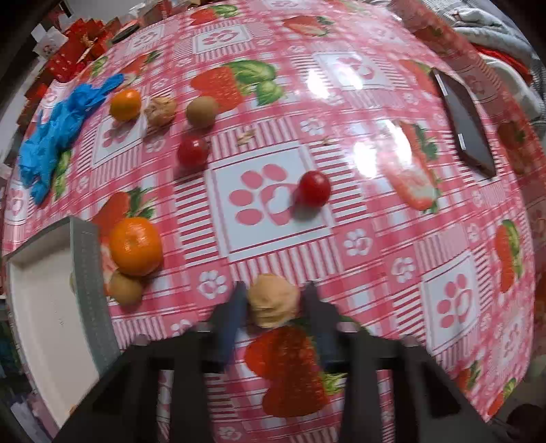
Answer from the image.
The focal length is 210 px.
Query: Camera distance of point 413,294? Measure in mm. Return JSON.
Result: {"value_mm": 123}
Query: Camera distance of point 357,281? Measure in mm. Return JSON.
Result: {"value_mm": 127}
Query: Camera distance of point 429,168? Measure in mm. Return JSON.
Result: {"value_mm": 145}
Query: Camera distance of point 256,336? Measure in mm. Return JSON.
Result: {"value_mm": 121}
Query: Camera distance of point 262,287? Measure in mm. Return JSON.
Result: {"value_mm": 109}
